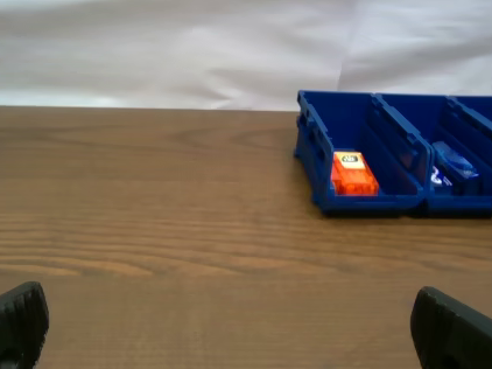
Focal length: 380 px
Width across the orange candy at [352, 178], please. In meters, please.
Something like 0.042m.
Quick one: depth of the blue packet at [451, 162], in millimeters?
I'd say 424mm.
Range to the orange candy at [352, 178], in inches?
Roughly 15.6in from the viewpoint.
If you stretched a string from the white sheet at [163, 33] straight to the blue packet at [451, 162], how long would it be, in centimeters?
Looks like 42.0cm.
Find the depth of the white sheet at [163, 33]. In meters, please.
Depth: 0.562m.
